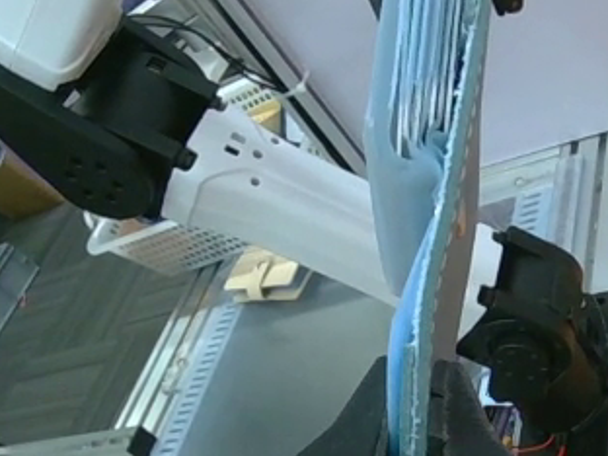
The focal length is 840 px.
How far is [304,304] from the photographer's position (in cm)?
88.8

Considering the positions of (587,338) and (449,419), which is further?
(587,338)

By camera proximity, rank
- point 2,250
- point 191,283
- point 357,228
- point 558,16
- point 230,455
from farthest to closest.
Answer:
point 2,250
point 191,283
point 230,455
point 558,16
point 357,228

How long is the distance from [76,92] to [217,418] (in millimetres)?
454

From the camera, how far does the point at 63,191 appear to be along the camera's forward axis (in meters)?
0.490

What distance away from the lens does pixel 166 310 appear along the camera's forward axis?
288.8 centimetres

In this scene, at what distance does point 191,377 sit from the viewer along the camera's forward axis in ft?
3.009

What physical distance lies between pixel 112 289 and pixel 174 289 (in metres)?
0.408

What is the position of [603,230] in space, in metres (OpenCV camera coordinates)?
(0.255, 0.002, 0.686)

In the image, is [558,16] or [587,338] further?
[558,16]

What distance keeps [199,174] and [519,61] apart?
15.61 inches

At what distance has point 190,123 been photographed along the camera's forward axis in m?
0.487

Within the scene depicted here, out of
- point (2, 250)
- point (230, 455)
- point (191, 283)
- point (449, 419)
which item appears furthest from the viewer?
point (2, 250)

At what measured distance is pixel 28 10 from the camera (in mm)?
421

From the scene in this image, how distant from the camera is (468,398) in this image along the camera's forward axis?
0.118 meters

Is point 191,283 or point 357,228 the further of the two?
point 191,283

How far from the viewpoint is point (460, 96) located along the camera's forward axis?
0.114 meters

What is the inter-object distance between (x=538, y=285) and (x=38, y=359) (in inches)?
117.70

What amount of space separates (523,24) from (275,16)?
0.231 meters

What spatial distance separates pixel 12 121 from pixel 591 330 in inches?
16.11

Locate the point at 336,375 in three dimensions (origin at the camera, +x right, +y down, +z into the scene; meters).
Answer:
(0.032, 0.136, 0.778)

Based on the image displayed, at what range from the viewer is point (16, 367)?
3303 millimetres

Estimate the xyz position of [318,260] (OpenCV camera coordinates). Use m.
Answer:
(0.010, 0.019, 0.497)
